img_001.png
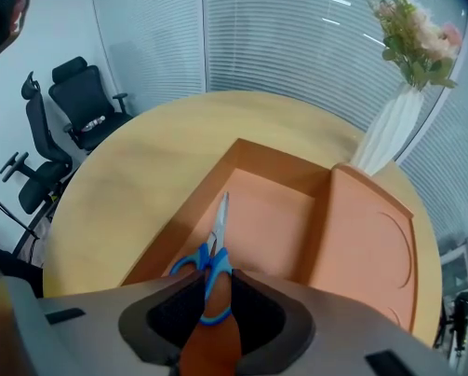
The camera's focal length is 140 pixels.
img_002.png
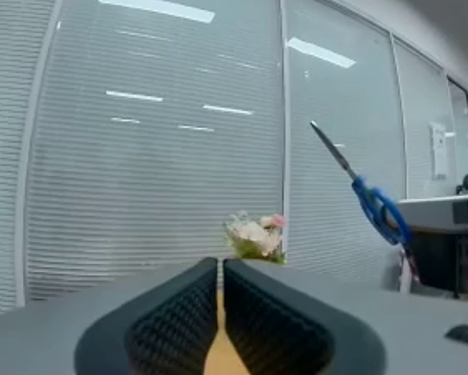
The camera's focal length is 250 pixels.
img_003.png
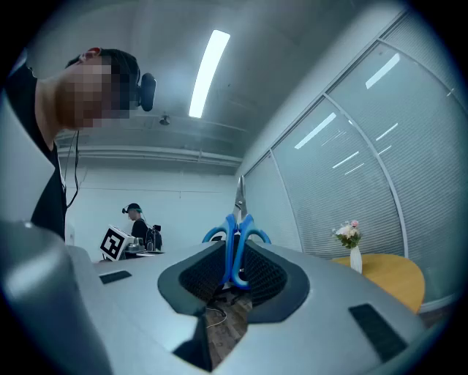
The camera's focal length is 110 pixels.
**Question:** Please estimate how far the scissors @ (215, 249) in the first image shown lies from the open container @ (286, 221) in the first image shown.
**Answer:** It's about 96 mm.

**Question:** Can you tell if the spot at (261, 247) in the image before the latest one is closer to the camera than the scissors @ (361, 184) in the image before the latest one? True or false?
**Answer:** False

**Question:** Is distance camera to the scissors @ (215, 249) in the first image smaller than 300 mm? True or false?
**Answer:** True

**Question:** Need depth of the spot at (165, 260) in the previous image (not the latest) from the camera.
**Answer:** Somewhere near 988 mm.

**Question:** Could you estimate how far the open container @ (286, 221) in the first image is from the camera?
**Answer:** The open container @ (286, 221) in the first image sits about 172 mm away.

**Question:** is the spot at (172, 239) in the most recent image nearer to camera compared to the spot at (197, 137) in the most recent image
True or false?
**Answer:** True

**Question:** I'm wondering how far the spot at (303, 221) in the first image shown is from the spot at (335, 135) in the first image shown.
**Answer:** About 359 mm.

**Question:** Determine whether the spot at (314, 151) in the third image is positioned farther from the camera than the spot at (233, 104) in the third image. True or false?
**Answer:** False

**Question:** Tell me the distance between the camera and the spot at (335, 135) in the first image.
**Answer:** The spot at (335, 135) in the first image sits about 376 mm away.

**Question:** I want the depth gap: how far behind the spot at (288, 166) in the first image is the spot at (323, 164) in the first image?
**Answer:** The spot at (323, 164) in the first image is farther by 71 mm.

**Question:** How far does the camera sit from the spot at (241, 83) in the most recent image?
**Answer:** The camera is 1654 mm from the spot at (241, 83) in the most recent image.

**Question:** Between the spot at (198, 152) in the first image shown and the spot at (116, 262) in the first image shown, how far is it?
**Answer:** I'd say 209 mm.

